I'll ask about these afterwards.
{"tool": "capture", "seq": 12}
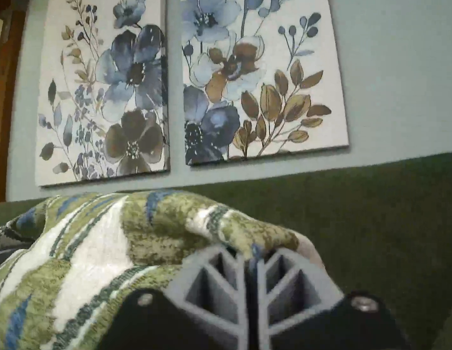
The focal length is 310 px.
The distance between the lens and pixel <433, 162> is 61 centimetres.
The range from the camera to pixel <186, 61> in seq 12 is 124 centimetres.
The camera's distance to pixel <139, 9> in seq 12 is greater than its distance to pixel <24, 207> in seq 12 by 30 centimetres.
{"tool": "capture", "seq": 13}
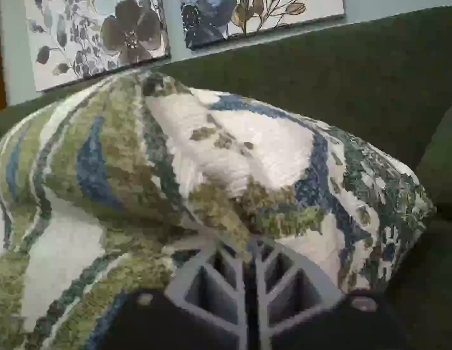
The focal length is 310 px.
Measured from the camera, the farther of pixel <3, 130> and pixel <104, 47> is pixel <104, 47>.
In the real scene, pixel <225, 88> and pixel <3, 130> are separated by 91 centimetres, point to point.
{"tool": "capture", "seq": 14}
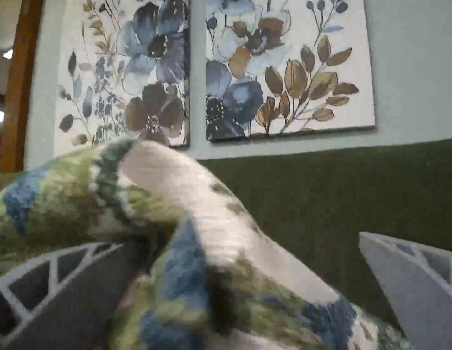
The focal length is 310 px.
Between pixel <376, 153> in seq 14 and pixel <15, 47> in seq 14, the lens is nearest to pixel <376, 153> in seq 14.
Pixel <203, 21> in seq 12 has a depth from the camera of 122 centimetres.
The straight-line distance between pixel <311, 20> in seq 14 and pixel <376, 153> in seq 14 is 63 centimetres.
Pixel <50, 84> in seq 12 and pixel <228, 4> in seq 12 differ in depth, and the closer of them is pixel <228, 4> in seq 12.
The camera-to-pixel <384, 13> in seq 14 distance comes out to 93 centimetres.
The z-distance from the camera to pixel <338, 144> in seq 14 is 99 centimetres.
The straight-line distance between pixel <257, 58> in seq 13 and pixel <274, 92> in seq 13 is 12 centimetres.
